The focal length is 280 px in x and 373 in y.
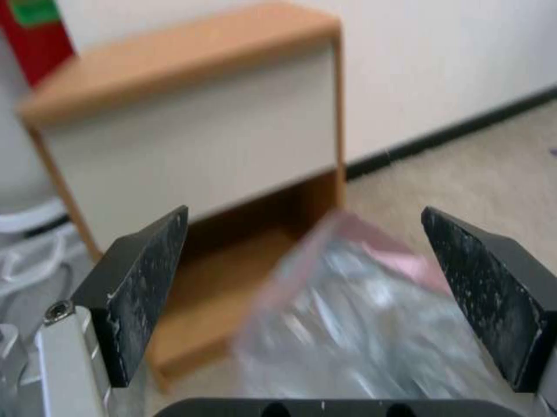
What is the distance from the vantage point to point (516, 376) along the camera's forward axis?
7.6cm

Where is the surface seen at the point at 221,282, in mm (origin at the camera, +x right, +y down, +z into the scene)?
(-125, 123, 619)

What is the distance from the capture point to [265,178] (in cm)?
42.7

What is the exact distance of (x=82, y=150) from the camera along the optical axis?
0.33 m

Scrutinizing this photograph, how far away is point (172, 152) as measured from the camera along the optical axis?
36.9cm

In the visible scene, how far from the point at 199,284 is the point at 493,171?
91.8 cm

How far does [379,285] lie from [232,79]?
24.8 centimetres

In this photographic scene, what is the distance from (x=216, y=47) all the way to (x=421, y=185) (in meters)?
0.76

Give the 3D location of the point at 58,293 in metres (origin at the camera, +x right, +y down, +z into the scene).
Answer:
(-0.609, 0.178, 0.775)

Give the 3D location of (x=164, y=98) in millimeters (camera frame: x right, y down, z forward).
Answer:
(-137, -99, 338)

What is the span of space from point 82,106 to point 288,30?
0.24 metres

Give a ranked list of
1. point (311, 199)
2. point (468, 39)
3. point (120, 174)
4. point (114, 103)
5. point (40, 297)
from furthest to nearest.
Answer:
point (468, 39) > point (40, 297) > point (311, 199) > point (120, 174) > point (114, 103)

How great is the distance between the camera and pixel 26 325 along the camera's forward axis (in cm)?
71.4

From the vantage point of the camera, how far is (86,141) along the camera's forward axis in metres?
0.33

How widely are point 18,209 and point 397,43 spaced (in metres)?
1.21

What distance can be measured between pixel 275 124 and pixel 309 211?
0.30m

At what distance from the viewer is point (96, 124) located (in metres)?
0.33

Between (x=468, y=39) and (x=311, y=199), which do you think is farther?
(x=468, y=39)

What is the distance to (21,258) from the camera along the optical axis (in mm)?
883

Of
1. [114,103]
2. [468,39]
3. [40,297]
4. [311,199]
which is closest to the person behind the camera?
[114,103]

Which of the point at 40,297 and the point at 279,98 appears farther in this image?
the point at 40,297

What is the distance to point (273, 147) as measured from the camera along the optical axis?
411mm

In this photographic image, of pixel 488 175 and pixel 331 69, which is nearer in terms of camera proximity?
pixel 331 69
